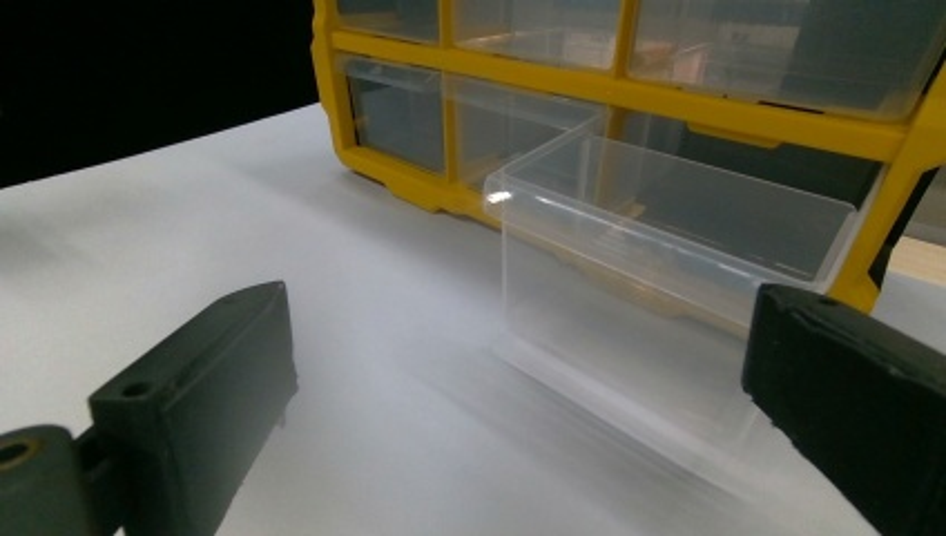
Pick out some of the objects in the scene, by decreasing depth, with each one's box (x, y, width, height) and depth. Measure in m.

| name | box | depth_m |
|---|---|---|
| clear plastic drawer | [344, 56, 100, 116] | 0.377 |
| clear plastic drawer | [446, 76, 161, 114] | 0.318 |
| yellow storage cabinet | [312, 0, 634, 310] | 0.190 |
| clear plastic drawer | [629, 0, 317, 118] | 0.180 |
| clear plastic drawer | [484, 134, 388, 402] | 0.169 |

